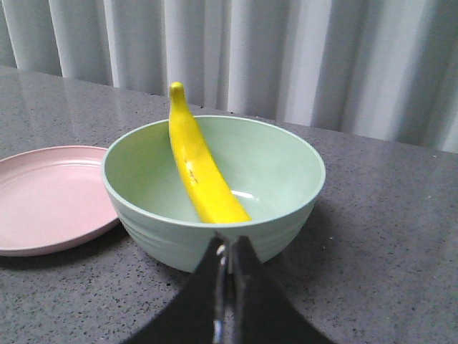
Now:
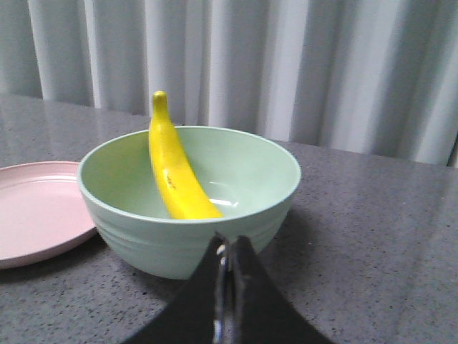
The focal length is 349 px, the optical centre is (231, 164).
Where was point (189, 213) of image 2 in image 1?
[212, 209]
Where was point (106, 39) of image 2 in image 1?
[126, 16]
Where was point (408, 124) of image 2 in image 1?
[436, 111]
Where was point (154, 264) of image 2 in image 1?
[179, 262]
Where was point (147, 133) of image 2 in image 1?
[167, 123]
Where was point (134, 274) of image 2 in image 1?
[157, 264]
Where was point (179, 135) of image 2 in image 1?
[199, 125]
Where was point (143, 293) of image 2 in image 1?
[167, 284]
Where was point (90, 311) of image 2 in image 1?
[117, 300]
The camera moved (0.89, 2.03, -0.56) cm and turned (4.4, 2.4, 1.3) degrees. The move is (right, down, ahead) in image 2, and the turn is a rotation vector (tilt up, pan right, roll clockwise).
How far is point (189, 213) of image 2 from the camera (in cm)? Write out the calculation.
Match in image 1: (212, 209)
Lens distortion: small
Without the rotation = (212, 209) rotated by (-4.4, -2.4, -1.3) degrees = (198, 237)
Parallax in y = 237 − 213 = 24 px
Pixels from centre = 237 − 164 = 73 px
Depth = (focal length × move down − pixels from centre × move ahead) ÷ parallax = (349 × 2.03 − 73 × (-0.56)) ÷ 24 = (708.47 − (-40.88)) ÷ 24 = 749.35 ÷ 24 = 31.2 cm
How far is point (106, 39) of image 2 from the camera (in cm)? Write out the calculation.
Match in image 1: (126, 16)
Lens distortion: small
Without the rotation = (126, 16) rotated by (-4.4, -2.4, -1.3) degrees = (110, 47)
Parallax in y = 47 − 39 = 8 px, too small to triangulate
Depth ≈ 71.8 cm
